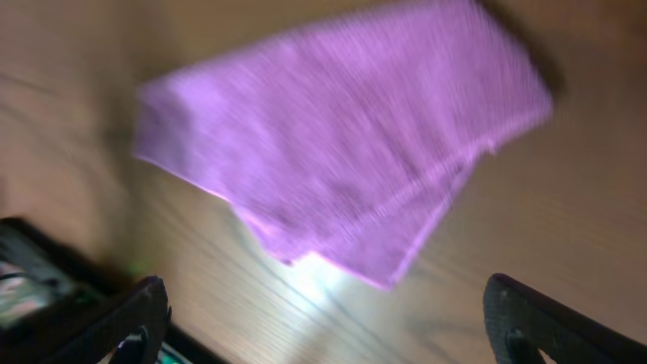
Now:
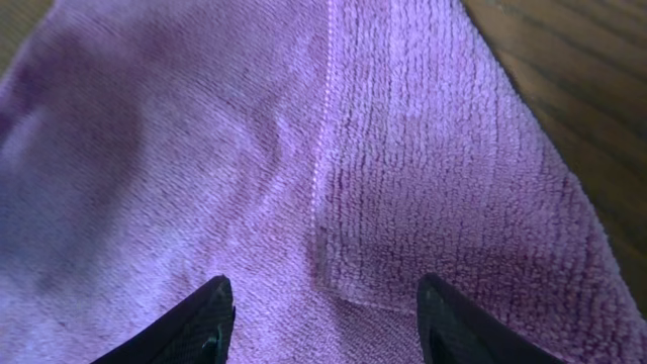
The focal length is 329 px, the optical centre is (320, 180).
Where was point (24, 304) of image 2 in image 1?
[197, 151]
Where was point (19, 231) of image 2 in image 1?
[180, 116]
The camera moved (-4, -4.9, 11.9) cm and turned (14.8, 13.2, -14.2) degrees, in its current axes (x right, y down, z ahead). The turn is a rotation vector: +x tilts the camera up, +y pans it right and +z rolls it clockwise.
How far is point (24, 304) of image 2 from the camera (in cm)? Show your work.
In image 1: (197, 151)
Lens distortion: small
Without the rotation = (197, 151) rotated by (-14.8, -13.2, 14.2) degrees = (103, 194)
Parallax in y = 194 − 304 = -110 px
Pixels from centre = 194 − 180 = 14 px
Depth = (focal length × move down − pixels from centre × move ahead) / parallax = (329 × (-4.9) − 14 × 11.9) / (-110) = (-1612.1 − 166.6) / (-110) = -1778.7 / (-110) = 16.2 cm
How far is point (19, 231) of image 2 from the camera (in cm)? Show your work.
In image 1: (180, 116)
Lens distortion: small
Without the rotation = (180, 116) rotated by (-14.8, -13.2, 14.2) degrees = (98, 153)
Parallax in x = 98 − 19 = 79 px
Pixels from centre = 98 − 320 = -222 px
Depth = (focal length × move right − pixels from centre × move ahead) / parallax = (329 × (-4) − (-222) × 11.9) / 79 = (-1316 − (-2641.8)) / 79 = 1325.8 / 79 = 16.8 cm
